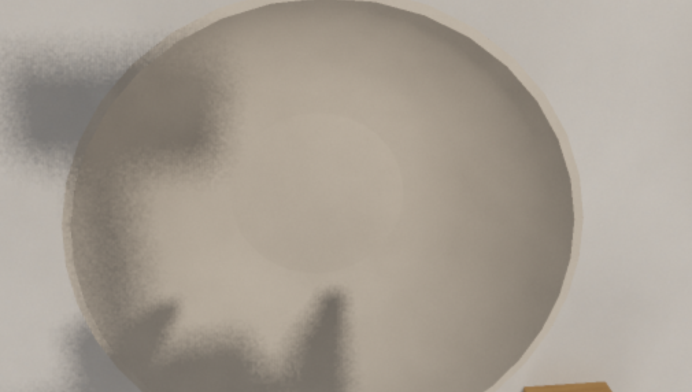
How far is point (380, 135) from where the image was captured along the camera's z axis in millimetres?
273

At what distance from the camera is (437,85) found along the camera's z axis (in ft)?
0.810

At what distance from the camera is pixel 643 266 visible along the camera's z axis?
312 millimetres

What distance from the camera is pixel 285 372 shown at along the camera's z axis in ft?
0.931

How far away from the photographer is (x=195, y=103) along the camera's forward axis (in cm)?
24.5

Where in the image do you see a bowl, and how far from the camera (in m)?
(322,218), 0.286 m

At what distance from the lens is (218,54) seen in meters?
0.227

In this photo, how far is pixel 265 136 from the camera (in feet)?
0.885

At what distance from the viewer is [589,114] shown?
0.281 metres
